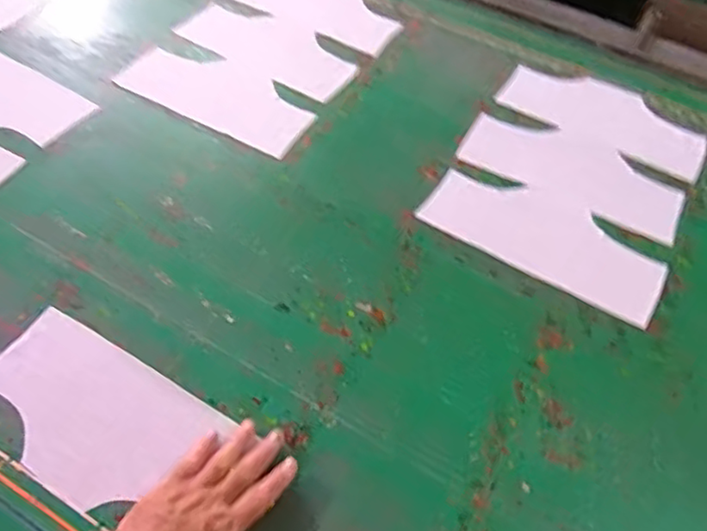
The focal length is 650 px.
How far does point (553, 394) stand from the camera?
746mm

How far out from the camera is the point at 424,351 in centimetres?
75.4

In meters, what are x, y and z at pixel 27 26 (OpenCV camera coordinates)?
(-0.580, -0.425, 1.113)

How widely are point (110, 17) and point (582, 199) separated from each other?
0.866 metres

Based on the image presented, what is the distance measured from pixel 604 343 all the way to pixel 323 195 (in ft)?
1.332

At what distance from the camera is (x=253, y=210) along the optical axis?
2.830ft

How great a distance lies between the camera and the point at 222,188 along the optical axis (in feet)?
2.891

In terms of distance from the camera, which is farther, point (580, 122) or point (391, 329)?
point (580, 122)

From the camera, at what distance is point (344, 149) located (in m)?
0.963

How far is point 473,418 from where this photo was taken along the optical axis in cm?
70.4

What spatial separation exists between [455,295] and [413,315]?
6.4 centimetres

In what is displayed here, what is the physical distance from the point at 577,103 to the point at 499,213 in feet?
0.981

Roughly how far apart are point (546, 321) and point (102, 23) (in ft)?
2.971

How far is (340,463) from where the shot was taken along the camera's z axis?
2.153 ft

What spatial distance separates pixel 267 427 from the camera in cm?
66.6

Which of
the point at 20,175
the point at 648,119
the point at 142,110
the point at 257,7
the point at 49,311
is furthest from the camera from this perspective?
the point at 257,7

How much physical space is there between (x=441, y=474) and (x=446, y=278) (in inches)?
10.16

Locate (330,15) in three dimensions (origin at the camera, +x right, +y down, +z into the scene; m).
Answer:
(-0.044, -0.469, 1.209)

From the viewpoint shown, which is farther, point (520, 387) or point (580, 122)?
point (580, 122)

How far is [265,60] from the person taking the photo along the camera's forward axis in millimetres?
1086

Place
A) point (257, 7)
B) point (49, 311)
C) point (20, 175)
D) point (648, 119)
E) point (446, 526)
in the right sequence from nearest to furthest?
point (446, 526)
point (49, 311)
point (20, 175)
point (648, 119)
point (257, 7)

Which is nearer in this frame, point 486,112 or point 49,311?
point 49,311

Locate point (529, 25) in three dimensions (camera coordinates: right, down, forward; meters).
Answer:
(0.343, -0.470, 1.291)
